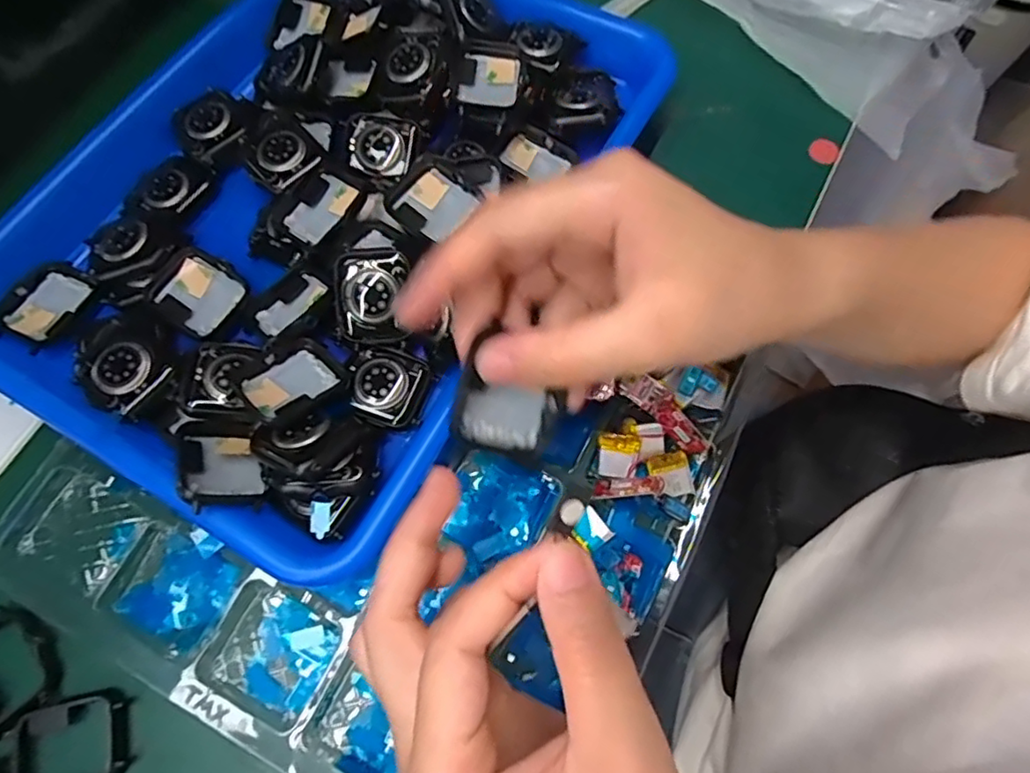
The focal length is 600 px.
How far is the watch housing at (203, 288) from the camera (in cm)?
28.9
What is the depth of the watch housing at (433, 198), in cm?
29.0
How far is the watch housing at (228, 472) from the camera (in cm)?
25.2
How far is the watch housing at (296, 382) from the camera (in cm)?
26.6
